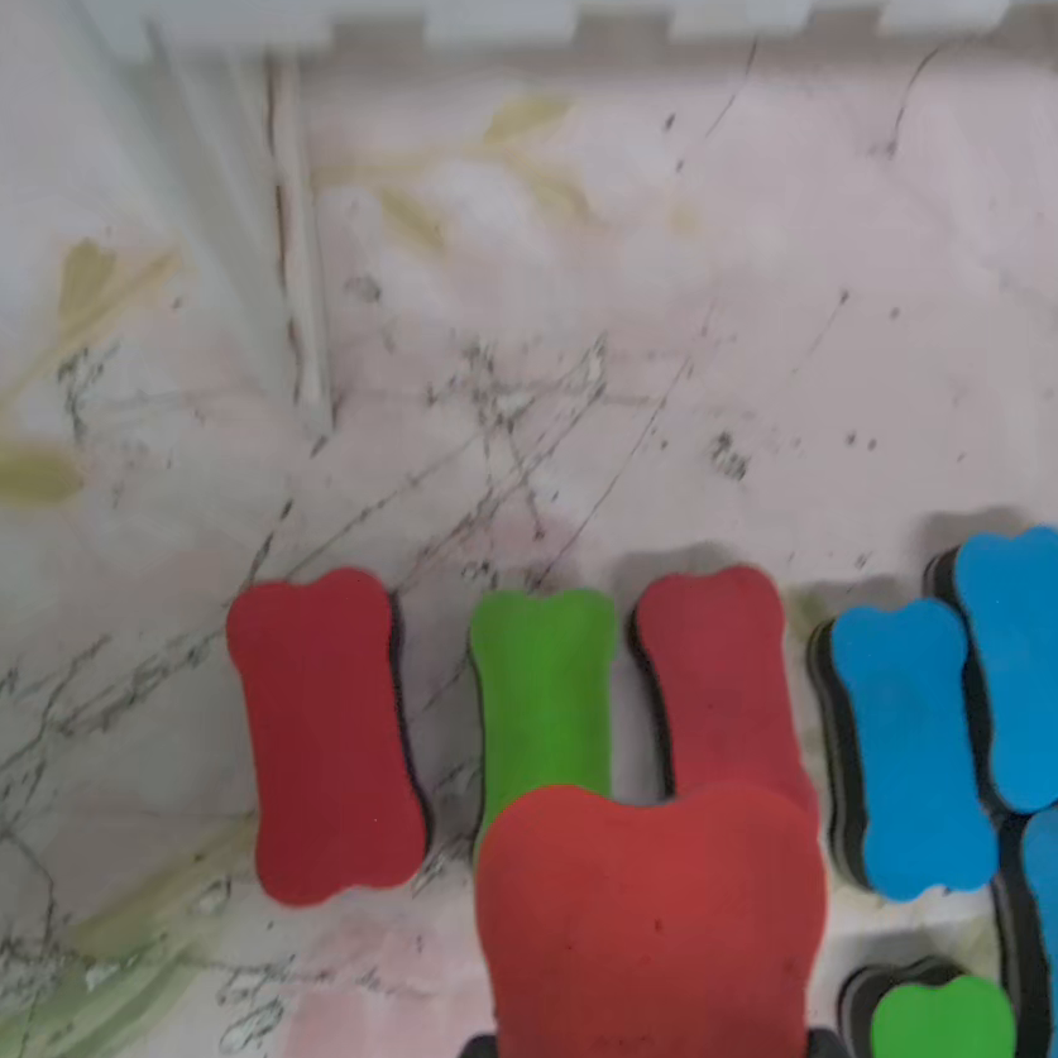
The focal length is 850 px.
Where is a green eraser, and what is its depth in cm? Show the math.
Location: (542, 638)
Edges: (480, 713), (608, 710)
Size in pixels = sqrt((608 - 480)**2 + (713 - 710)**2) = 128 px
Physical size ~ 3.1 cm
Distance = focal length * physical size / size in pixels = 850 * 3.1 / 128 = 20.6 cm
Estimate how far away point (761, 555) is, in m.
0.24
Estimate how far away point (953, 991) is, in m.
0.21
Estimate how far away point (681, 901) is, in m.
0.09
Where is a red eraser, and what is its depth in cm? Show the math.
Location: (315, 638)
Edges: (252, 747), (402, 725)
Size in pixels = sqrt((402 - 252)**2 + (747 - 725)**2) = 152 px
Physical size ~ 3.4 cm
Distance = focal length * physical size / size in pixels = 850 * 3.4 / 152 = 19.0 cm
